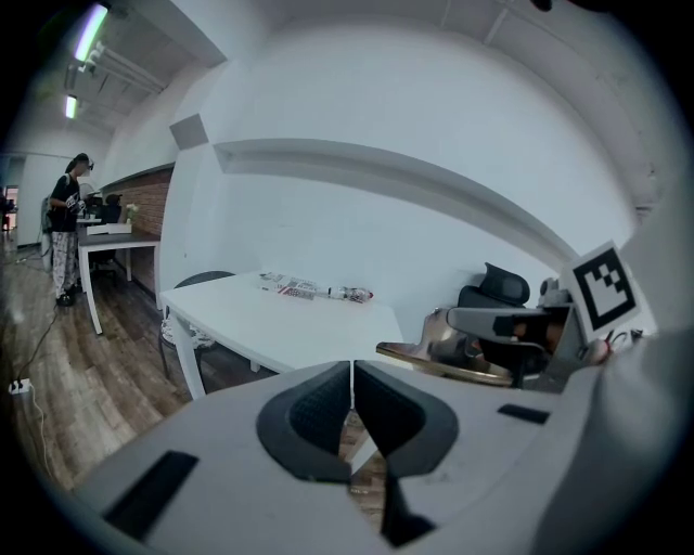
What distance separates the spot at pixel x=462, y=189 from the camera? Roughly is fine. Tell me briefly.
From where the picture was taken, the spot at pixel x=462, y=189 is about 69 cm away.
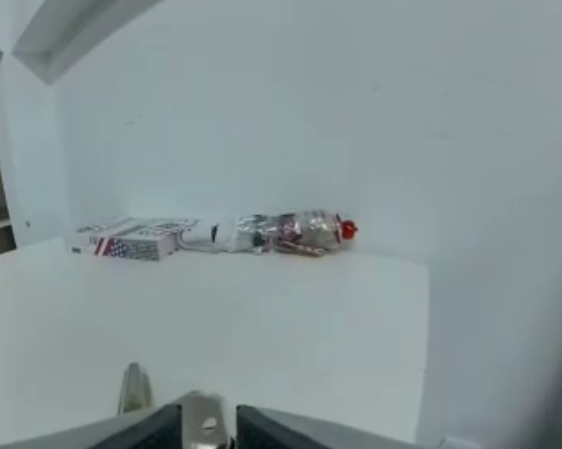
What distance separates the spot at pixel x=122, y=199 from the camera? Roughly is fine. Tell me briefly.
From where the picture was taken, the spot at pixel x=122, y=199 is about 76 cm away.
